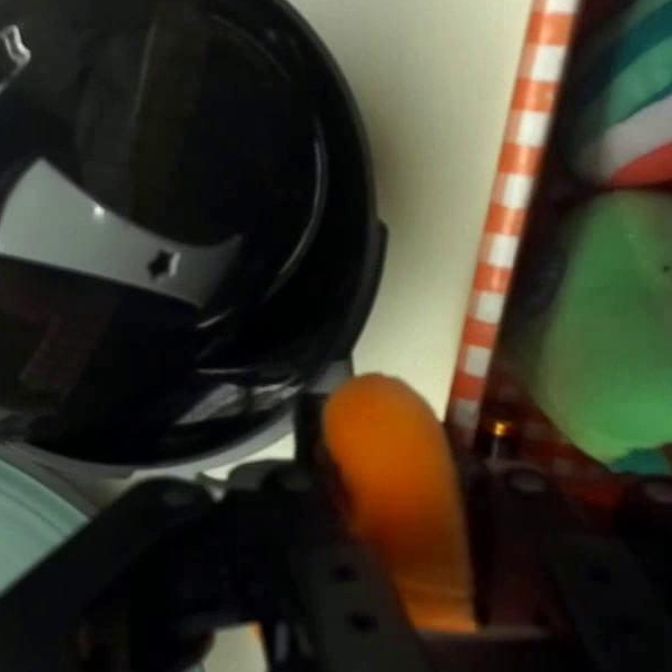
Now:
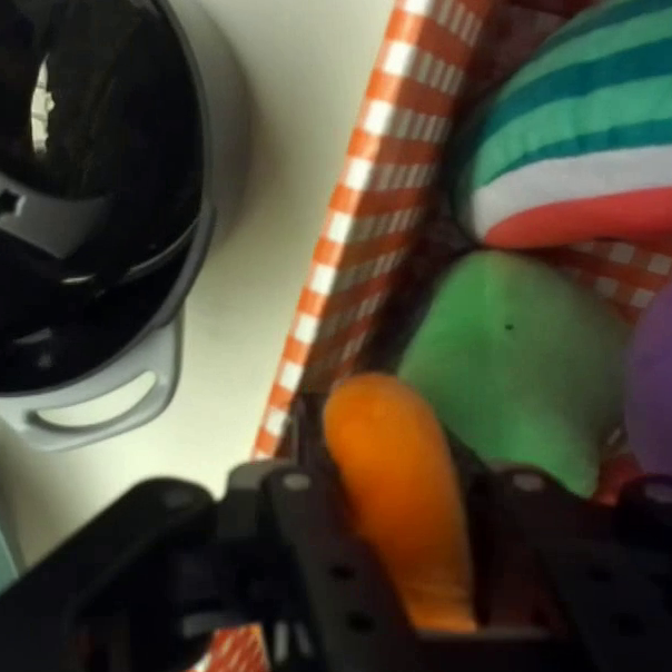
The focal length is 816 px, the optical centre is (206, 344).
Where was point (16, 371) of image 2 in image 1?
[173, 436]
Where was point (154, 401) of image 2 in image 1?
hidden
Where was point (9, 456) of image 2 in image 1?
hidden
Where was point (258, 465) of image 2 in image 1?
on the gripper
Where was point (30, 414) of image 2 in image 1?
[186, 472]
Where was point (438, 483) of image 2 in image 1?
on the gripper
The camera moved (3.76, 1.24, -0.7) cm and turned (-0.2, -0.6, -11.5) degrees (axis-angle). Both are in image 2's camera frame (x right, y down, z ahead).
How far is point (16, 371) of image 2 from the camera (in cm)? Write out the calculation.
Match in image 1: (173, 436)
Lens distortion: small
Without the rotation = (173, 436) rotated by (0.2, 0.6, 11.5) degrees = (164, 426)
Disparity in x = 164 - 16 = 148 px
Pixels from centre = 164 - 206 = -42 px
Depth = (focal length × move right - pixels from centre × move ahead) / disparity = (816 × 3.76 - (-42) × (-0.7)) / 148 = (3068.16 - 29.4) / 148 = 3038.76 / 148 = 20.5 cm
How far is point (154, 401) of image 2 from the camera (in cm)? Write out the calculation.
Match in image 1: hidden, so can't triangulate
Depth by eye ≈ 21.0 cm
